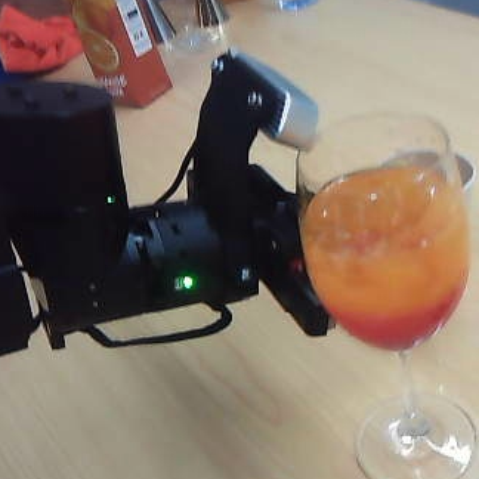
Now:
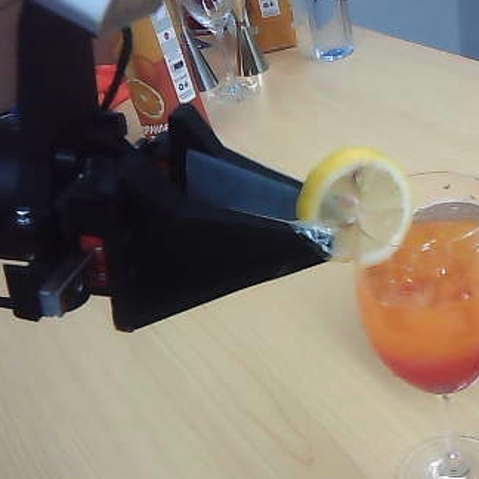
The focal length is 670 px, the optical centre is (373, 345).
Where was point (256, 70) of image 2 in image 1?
[216, 20]
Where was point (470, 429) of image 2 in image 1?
[444, 383]
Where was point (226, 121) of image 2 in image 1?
[185, 74]
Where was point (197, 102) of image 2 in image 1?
[154, 54]
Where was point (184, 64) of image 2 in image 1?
[138, 13]
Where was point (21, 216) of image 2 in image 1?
moved
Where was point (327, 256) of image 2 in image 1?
moved
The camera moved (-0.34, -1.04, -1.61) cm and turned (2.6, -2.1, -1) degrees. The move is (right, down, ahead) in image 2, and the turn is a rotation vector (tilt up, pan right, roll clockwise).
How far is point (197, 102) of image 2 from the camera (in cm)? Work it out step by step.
In image 1: (154, 54)
Lens distortion: small
With the camera's turn undone = (154, 54) rotated by (-2.6, 2.1, 1) degrees = (189, 89)
Disparity in y = 89 - 102 = -13 px
Pixels from centre = 89 - 345 = -256 px
Depth = (focal length * move down - pixels from centre * move ahead) / disparity = (670 * (-1.04) - (-256) * (-1.61)) / (-13) = (-696.8 - 412.16) / (-13) = -1108.96 / (-13) = 85.3 cm
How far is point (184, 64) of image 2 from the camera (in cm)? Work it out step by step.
In image 1: (138, 13)
Lens distortion: small
With the camera's turn undone = (138, 13) rotated by (-2.6, 2.1, 1) degrees = (175, 50)
Disparity in y = 50 - 64 = -14 px
Pixels from centre = 50 - 345 = -295 px
Depth = (focal length * move down - pixels from centre * move ahead) / disparity = (670 * (-1.04) - (-295) * (-1.61)) / (-14) = (-696.8 - 474.95) / (-14) = -1171.75 / (-14) = 83.7 cm
